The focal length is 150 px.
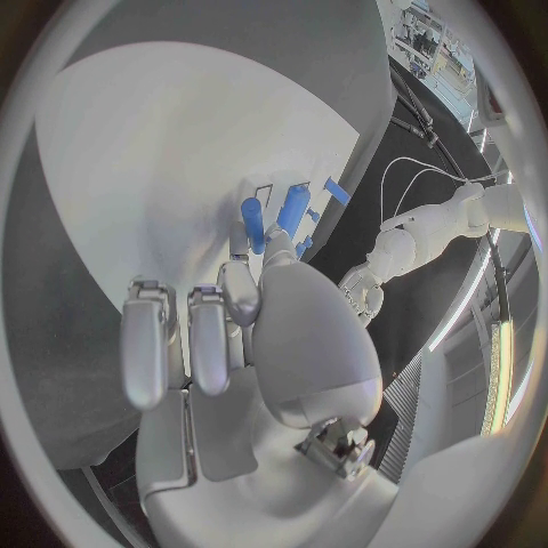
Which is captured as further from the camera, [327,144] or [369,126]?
[369,126]

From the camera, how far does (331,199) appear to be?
343 millimetres

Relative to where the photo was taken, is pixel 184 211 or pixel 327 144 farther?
pixel 327 144

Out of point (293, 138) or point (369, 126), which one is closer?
point (293, 138)

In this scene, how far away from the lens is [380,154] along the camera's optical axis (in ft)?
1.558

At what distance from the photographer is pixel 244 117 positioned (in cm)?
7.3

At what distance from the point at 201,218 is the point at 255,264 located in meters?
0.121

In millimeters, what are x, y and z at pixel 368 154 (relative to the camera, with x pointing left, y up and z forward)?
(-328, 313, 386)

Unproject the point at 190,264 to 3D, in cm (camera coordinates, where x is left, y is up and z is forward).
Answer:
(6.2, 0.6, 11.3)

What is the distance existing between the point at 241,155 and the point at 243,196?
3.0 centimetres

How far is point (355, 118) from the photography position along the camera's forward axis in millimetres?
171

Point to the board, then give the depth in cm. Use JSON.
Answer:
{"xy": [159, 171], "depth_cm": 5.7}

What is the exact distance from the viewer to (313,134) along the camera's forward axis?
0.129m

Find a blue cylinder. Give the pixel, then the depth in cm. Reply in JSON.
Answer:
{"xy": [292, 208], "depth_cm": 13.5}

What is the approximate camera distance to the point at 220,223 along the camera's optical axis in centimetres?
11.4

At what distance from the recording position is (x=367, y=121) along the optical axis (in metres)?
0.215

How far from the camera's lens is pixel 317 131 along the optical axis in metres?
0.132

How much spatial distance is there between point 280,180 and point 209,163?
0.080 meters

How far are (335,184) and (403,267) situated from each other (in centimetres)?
21.9

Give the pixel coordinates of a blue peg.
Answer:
(252,224)
